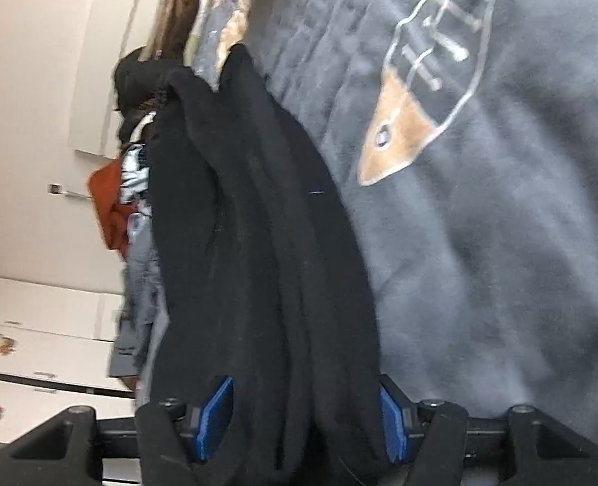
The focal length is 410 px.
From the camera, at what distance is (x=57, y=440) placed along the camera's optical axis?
0.068 meters

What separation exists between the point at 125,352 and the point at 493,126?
42.15 inches

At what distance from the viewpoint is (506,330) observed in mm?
94

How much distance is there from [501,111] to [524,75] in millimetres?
13

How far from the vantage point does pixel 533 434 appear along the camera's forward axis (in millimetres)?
66

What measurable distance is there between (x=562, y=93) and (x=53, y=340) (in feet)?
8.817

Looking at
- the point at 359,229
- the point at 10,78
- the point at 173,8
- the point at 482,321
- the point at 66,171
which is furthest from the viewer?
the point at 66,171

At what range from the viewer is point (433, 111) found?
134mm

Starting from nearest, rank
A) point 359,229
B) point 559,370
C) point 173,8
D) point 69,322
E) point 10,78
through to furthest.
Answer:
point 559,370, point 359,229, point 173,8, point 10,78, point 69,322

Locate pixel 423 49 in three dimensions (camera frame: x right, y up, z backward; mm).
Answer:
(47, 75, -141)

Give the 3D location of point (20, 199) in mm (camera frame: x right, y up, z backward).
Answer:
(-1589, 289, -1976)

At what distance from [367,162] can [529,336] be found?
10.5 cm

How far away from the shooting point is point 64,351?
7.091 ft

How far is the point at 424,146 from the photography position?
13.7 cm

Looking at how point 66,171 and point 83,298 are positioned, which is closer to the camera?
point 66,171

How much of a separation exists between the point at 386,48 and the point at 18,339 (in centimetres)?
265.1

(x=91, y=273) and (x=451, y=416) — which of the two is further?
(x=91, y=273)

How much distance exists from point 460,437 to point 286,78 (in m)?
0.264

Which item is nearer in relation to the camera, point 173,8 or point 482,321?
point 482,321

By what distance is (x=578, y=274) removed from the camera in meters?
0.075

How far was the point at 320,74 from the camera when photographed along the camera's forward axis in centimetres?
23.9

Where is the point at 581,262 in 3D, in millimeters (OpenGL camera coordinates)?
(62, -3, -75)

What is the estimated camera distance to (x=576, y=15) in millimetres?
76
